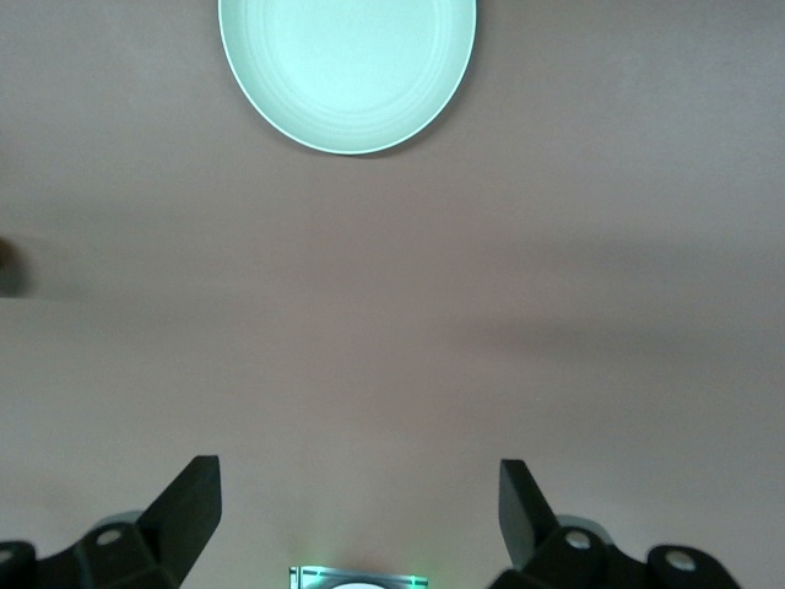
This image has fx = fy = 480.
Depth aside, aligning with the green plate at (350, 76) needs a move of one inch to the left and nine inches up.
In camera coordinates, the green plate at (350, 76) has a depth of eighteen inches.
